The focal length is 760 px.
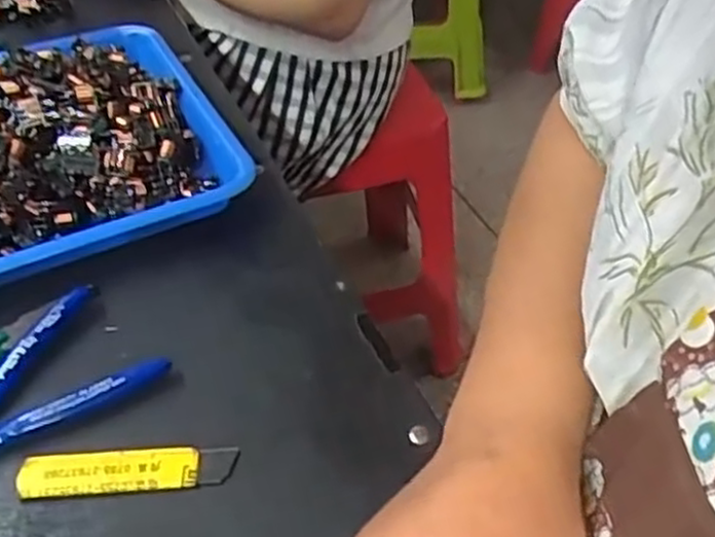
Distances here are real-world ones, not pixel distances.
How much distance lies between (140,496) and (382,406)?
12.1cm

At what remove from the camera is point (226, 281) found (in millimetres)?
441

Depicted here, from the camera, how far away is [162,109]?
1.570 ft

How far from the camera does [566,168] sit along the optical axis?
367 millimetres

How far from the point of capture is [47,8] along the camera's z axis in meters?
0.66

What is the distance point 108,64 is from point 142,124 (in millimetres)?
68

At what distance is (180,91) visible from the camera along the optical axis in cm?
53.7

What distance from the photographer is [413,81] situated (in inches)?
35.84

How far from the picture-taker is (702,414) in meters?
0.21

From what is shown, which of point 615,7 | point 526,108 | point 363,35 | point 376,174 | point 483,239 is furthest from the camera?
point 526,108

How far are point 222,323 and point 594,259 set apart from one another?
0.732 feet

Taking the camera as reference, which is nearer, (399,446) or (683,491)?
(683,491)

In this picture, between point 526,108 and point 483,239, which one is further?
point 526,108

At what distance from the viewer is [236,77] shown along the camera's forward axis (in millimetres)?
798

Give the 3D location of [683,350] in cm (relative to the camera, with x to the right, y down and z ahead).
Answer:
(9.7, 2.4, 22.3)

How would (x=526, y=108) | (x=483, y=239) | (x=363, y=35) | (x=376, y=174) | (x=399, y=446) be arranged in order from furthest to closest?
(x=526, y=108) > (x=483, y=239) > (x=376, y=174) > (x=363, y=35) > (x=399, y=446)

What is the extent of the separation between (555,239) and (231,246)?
0.665ft

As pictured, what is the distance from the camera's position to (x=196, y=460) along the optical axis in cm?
35.7

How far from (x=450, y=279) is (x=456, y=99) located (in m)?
0.72

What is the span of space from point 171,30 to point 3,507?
486mm

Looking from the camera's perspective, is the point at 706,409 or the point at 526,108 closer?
the point at 706,409

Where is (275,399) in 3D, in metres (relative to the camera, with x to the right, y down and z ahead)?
(-0.041, 0.066, 0.382)

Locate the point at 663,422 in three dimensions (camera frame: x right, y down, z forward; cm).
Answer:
(9.3, 4.7, 22.8)
